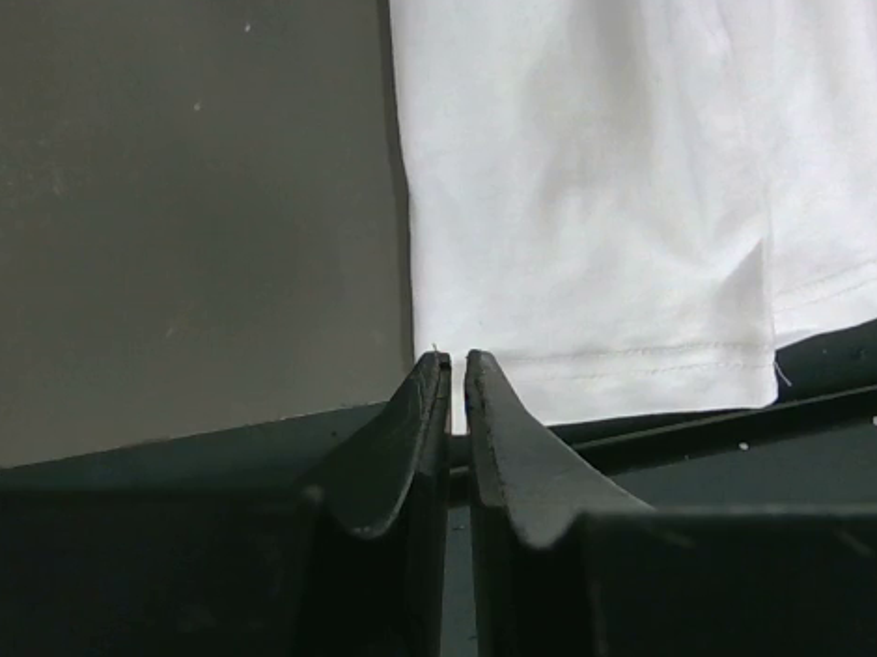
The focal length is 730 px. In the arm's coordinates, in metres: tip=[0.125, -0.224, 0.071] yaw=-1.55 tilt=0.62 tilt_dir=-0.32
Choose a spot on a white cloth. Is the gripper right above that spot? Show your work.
White cloth: at (717, 125)
Going straight down, the gripper lands at: (409, 284)
Gap right in the picture ~ 0.085 m
Gap up in the picture ~ 0.042 m
Picture right, in the arm's axes = (cos(yaw), sin(yaw)) = (cos(-1.55), sin(-1.55)) = (0.021, -1.000)
Picture up, in the arm's axes = (-sin(yaw), cos(yaw)) = (1.000, 0.021)
Move = gap right * picture right + gap up * picture up = 0.085 * (0.021, -1.000) + 0.042 * (1.000, 0.021) = (0.044, -0.084) m
Target = tip + move = (0.125, -0.224) + (0.044, -0.084) = (0.169, -0.308) m
Length of the move = sqrt(0.044**2 + (-0.084)**2) = 0.095 m
Lined up (within 0.02 m)? 0.095 >= 0.02, so no
